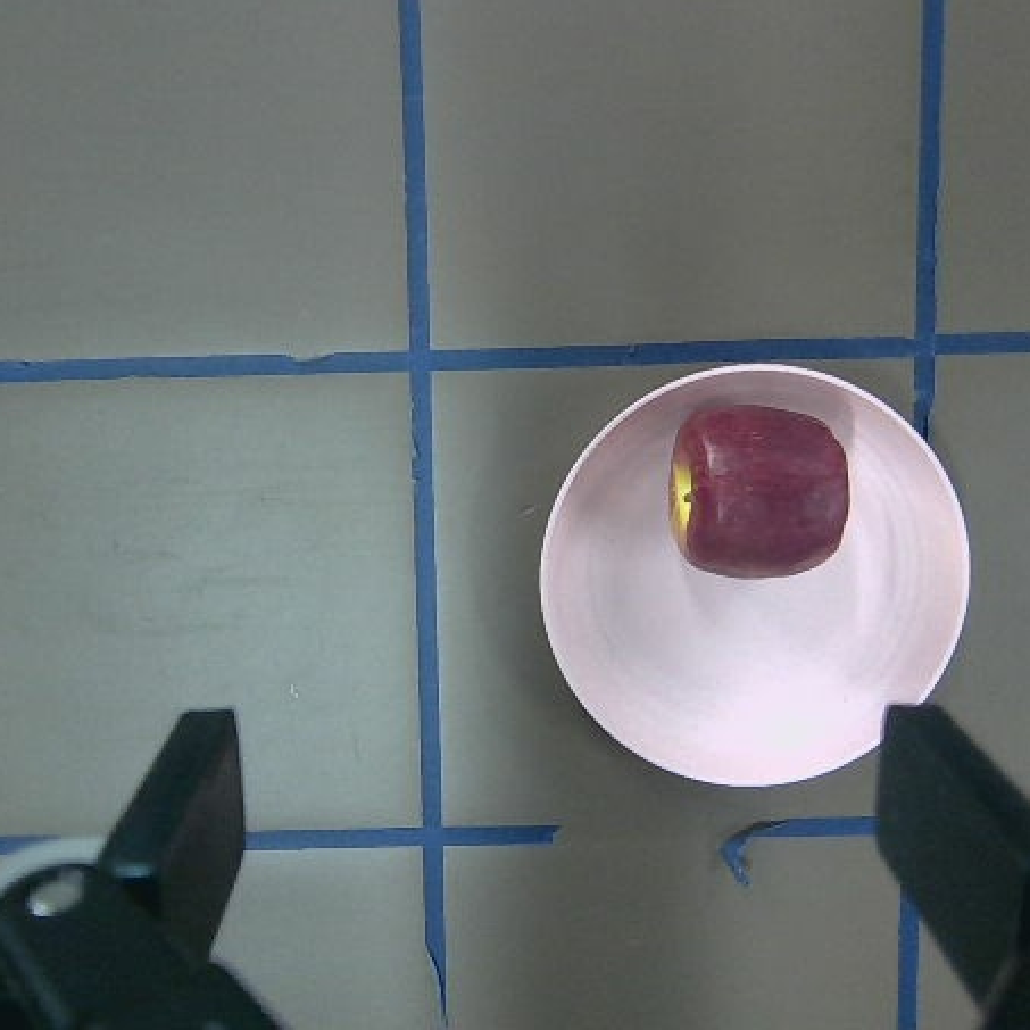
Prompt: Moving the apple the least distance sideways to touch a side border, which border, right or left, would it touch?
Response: Right.

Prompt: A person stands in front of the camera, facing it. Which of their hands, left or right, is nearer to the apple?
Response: Left.

